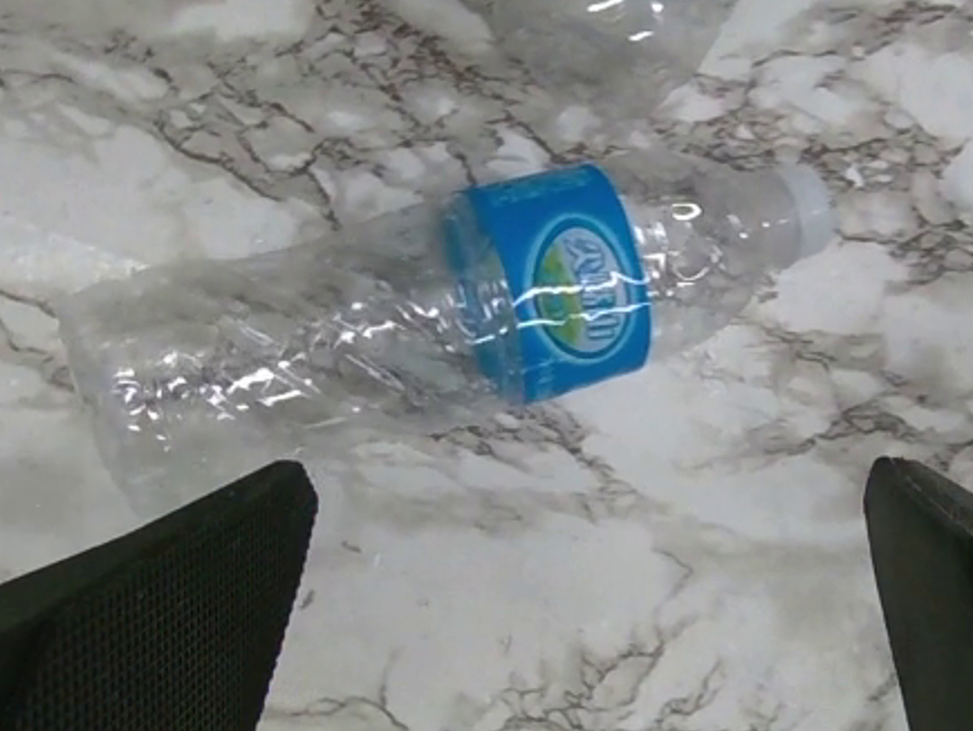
the blue label left/right from fingers (cm; count right as positive) = -1.8
axial distance tip to the blue label (cm) = 11.1
lateral correction for the white bottle at pixel (503, 294) = left
